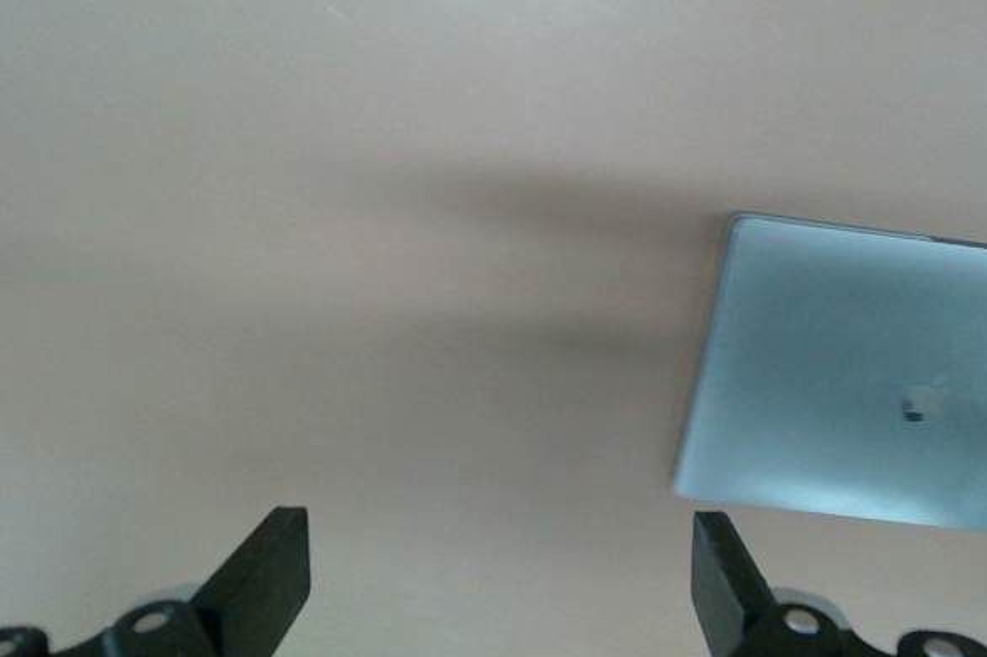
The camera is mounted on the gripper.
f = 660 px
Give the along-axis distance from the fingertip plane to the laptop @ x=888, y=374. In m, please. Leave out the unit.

0.272

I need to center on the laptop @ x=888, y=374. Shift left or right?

right

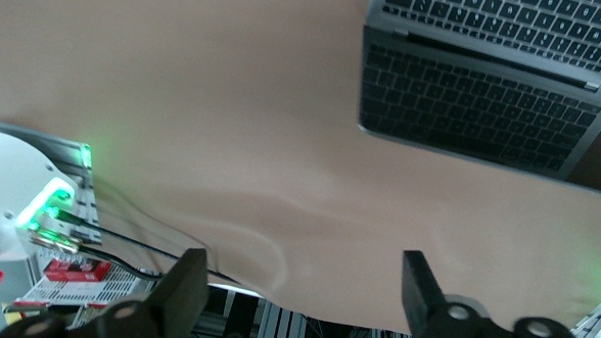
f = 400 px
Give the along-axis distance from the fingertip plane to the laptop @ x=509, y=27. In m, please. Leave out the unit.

0.253

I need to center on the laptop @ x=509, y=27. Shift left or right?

right

